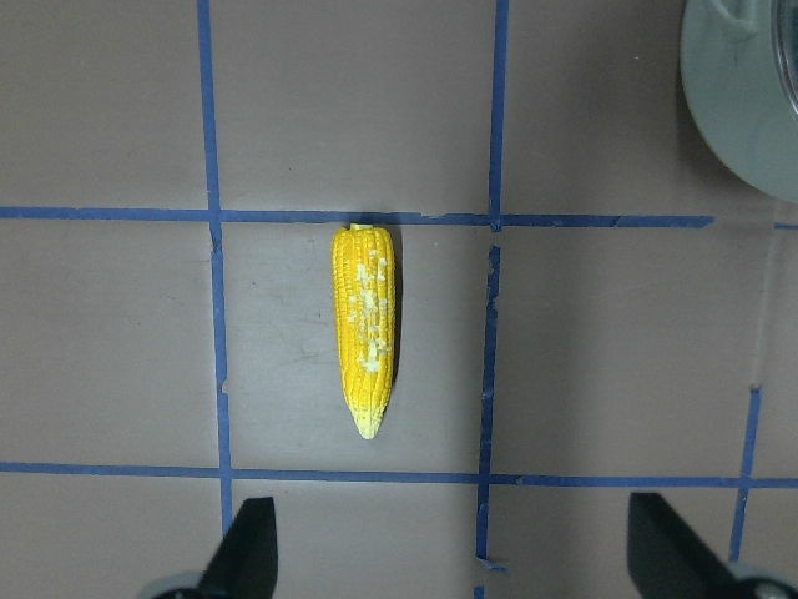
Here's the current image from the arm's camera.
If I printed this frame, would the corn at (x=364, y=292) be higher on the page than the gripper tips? yes
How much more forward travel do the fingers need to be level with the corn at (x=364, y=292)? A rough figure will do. 30 cm
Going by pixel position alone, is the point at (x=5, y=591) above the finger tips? no
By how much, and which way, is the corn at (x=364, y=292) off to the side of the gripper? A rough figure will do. 4 cm left
